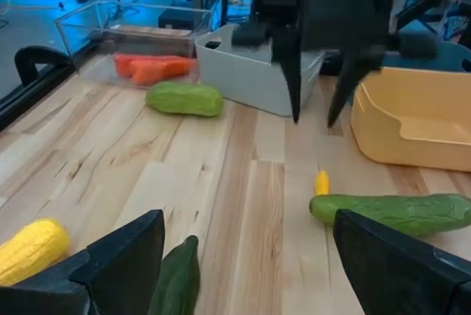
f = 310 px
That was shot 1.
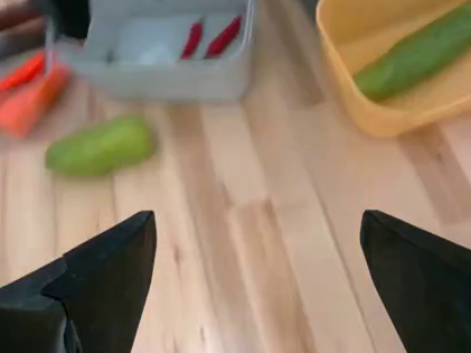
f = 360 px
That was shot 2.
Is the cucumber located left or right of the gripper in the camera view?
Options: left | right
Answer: right
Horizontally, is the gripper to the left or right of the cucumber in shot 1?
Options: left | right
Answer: left
